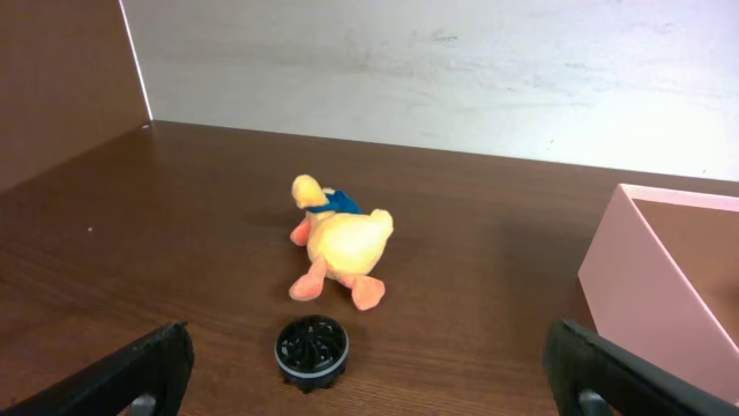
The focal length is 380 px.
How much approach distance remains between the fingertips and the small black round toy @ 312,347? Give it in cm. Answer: roughly 12.0 cm
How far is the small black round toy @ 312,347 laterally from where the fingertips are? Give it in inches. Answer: left 1.6 in
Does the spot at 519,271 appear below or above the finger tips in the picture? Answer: above
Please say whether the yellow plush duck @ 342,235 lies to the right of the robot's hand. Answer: no
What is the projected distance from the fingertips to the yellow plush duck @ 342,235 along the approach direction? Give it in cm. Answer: roughly 20.9 cm
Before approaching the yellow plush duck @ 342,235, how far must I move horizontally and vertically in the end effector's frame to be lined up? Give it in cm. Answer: left 2.4 cm / down 9.0 cm
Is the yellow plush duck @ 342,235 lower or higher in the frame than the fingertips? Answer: higher
